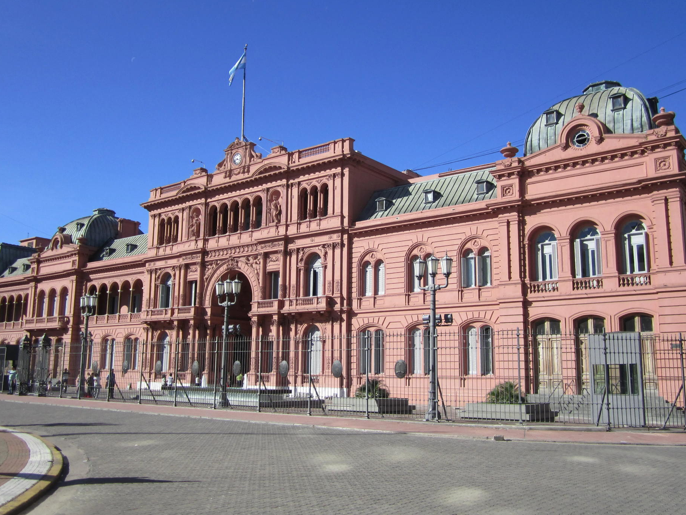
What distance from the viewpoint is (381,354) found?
3618 centimetres

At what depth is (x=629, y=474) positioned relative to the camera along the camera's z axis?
12.3 m

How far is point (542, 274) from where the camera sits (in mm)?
30882

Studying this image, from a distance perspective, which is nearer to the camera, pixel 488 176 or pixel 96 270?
pixel 488 176

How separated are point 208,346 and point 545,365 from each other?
2190 centimetres

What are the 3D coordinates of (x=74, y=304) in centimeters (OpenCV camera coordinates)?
(-2313, 409, 5606)

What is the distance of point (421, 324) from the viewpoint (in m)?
34.6

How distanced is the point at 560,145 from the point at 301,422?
1786cm

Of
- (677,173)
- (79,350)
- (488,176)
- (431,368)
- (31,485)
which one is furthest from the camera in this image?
(79,350)

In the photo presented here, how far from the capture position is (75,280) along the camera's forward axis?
185ft

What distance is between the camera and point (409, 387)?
34094 mm

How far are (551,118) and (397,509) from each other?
2697cm

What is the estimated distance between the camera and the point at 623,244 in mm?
28808

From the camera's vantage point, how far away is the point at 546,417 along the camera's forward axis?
23176 mm

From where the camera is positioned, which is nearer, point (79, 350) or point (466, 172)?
point (466, 172)

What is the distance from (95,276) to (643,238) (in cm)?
4430

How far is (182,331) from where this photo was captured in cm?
4545

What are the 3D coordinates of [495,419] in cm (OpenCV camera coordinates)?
(530, 562, 2262)

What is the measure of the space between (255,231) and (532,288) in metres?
19.2

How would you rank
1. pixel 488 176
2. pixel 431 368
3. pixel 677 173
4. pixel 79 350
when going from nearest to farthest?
pixel 431 368, pixel 677 173, pixel 488 176, pixel 79 350

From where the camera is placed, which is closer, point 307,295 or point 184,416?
point 184,416

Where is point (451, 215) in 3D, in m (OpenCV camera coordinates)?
(5.68, -2.20, 34.11)

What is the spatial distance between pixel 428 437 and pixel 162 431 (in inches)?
309
